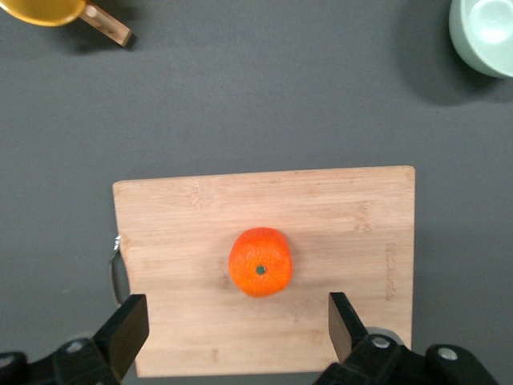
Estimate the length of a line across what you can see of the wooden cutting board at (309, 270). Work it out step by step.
True size ≈ 32.4 cm
Edges: (129, 279), (412, 266)
Size in the image = √((412 - 129)² + (279 - 266)²) = 283 px
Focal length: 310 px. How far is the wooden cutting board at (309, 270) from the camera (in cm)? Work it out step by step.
Depth = focal length · true size / size in the image = 310 · 32.4 / 283 = 35.5 cm
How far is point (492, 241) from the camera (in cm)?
35.8
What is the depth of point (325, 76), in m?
0.335
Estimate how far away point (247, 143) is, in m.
0.346
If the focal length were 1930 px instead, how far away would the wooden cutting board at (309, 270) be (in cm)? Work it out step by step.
Depth = focal length · true size / size in the image = 1930 · 32.4 / 283 = 221.0 cm
